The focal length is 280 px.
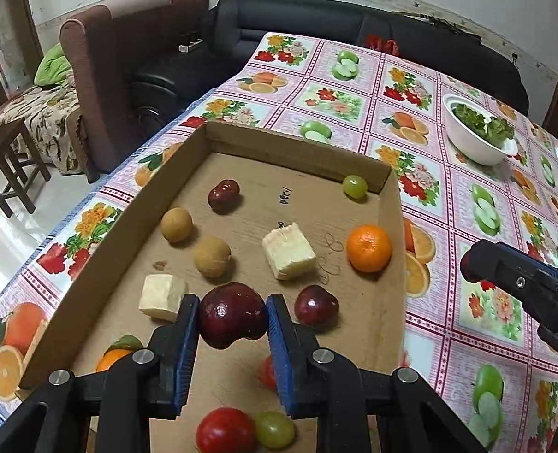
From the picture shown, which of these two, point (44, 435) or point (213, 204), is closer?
point (44, 435)

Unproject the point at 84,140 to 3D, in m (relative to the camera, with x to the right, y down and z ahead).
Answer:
(-0.998, -0.465, 1.187)

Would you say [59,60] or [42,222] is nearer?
[42,222]

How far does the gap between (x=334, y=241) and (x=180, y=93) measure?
113.5cm

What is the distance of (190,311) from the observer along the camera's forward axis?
0.098 metres

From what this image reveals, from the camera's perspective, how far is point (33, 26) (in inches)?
58.79

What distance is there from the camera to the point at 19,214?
46.14 inches

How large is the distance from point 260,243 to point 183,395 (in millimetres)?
167

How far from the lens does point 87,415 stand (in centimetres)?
5.3

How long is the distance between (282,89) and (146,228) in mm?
325

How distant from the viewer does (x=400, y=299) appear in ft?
0.578

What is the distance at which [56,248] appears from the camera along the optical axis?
202 millimetres

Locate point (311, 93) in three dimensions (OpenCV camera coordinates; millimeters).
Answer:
(59, -213, 423)

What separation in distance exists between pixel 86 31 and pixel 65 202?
95.5 cm

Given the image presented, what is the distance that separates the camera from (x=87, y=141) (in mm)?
1204

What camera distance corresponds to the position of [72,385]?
0.052 m

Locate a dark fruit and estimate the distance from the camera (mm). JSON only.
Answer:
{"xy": [231, 315], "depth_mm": 102}

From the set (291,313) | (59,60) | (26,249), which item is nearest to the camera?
(291,313)
